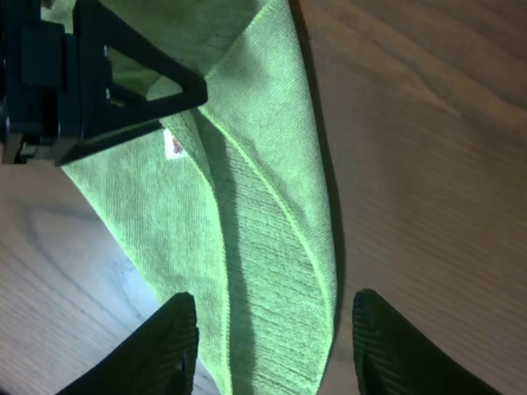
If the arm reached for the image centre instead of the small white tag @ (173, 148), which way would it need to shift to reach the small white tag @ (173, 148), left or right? left
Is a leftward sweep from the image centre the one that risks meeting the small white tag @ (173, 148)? yes
